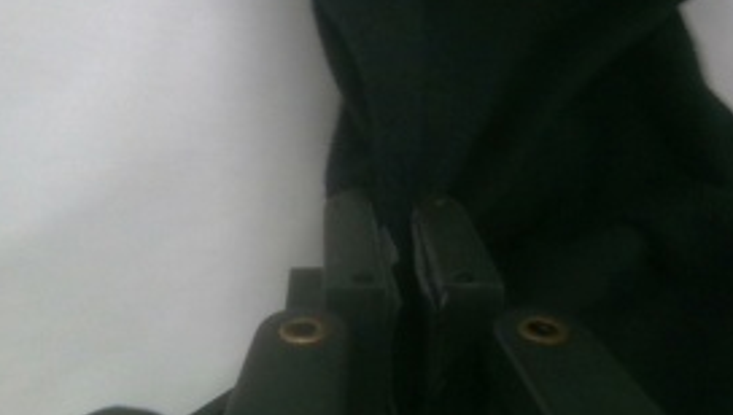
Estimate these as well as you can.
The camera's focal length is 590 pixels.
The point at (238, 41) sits 16.7 cm from the camera.
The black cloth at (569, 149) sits 18.9 cm from the camera.
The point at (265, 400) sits 6.1 cm from the camera.
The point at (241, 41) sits 16.7 cm from the camera.
